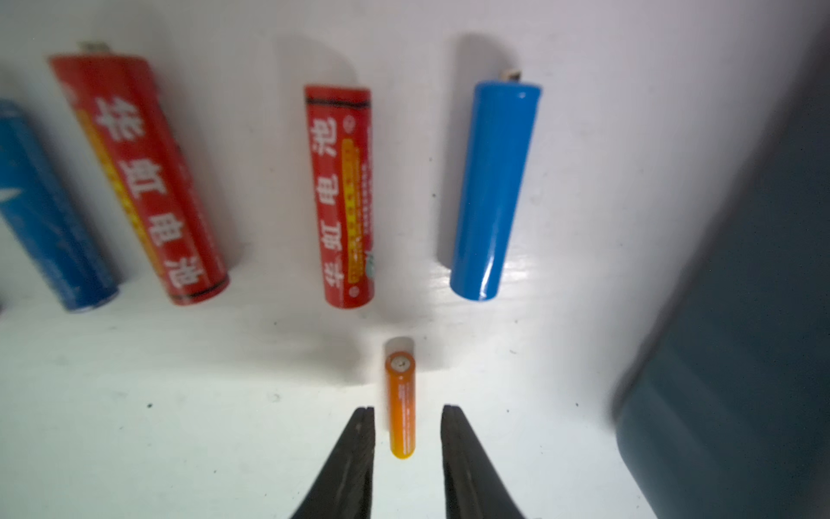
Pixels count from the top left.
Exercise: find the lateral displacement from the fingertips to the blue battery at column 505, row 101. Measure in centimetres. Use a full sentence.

To line the gripper up with the blue battery at column 505, row 101, it needs to move 1.8 centimetres right.

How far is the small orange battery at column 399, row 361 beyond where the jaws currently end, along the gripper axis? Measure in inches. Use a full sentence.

Ignoring sideways offset, the small orange battery at column 399, row 361 is ahead of the fingertips along the tool axis by 0.3 inches.

